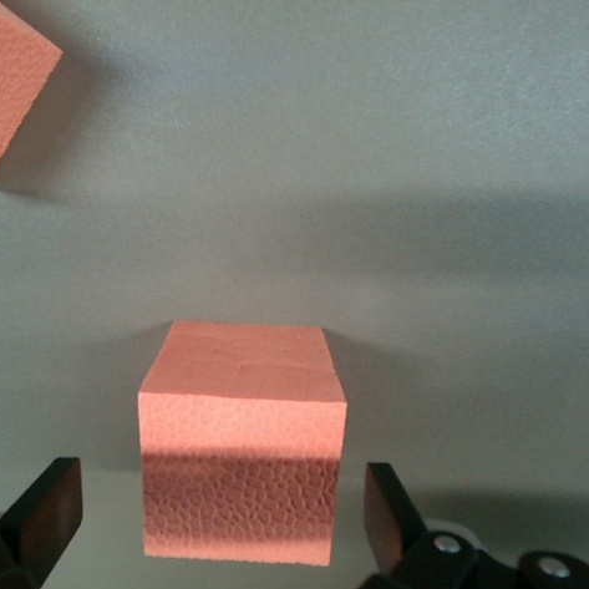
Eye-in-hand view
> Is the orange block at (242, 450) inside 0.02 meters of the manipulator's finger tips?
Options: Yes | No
No
